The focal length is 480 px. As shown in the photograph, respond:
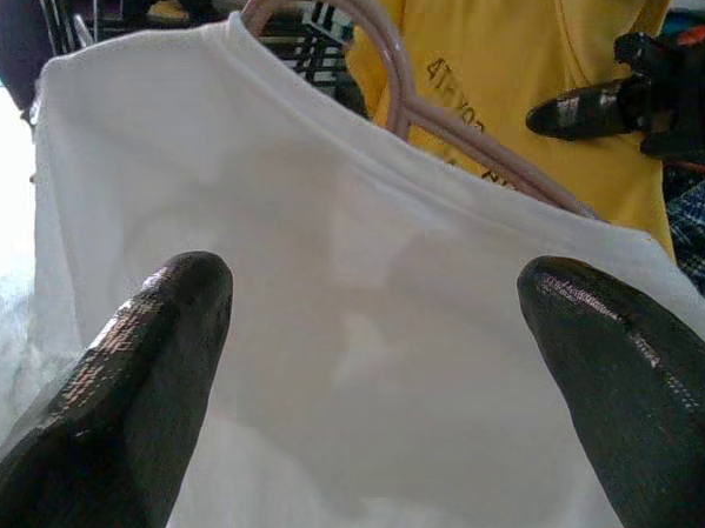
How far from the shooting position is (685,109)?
0.280 metres

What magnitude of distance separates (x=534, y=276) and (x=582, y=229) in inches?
1.47

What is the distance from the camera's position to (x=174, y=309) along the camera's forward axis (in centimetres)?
7.5

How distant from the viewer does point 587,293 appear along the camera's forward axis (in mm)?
81

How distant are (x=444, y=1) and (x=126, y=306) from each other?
1.413 feet

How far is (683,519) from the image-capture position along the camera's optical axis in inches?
2.47

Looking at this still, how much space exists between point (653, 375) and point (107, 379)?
0.240 feet

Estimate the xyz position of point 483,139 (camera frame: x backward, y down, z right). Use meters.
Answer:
(-0.142, -0.038, 0.039)

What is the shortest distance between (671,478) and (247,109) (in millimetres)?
179

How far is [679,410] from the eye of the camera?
6.1 cm

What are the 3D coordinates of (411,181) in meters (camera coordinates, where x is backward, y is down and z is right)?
(-0.148, -0.026, 0.018)

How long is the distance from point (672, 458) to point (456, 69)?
1.332ft

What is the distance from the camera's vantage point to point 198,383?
0.271 ft

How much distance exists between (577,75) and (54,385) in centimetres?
37.4

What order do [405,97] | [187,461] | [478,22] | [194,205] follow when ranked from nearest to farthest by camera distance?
[187,461] < [405,97] < [194,205] < [478,22]

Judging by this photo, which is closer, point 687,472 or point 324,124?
point 687,472

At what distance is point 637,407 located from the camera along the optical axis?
6.9cm

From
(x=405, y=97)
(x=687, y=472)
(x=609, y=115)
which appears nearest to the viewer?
(x=687, y=472)

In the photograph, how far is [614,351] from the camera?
7.4cm

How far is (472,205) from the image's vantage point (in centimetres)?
13.8

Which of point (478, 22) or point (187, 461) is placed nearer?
point (187, 461)

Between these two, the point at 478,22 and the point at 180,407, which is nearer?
the point at 180,407

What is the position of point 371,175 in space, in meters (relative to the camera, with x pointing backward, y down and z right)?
(-0.160, -0.030, 0.007)
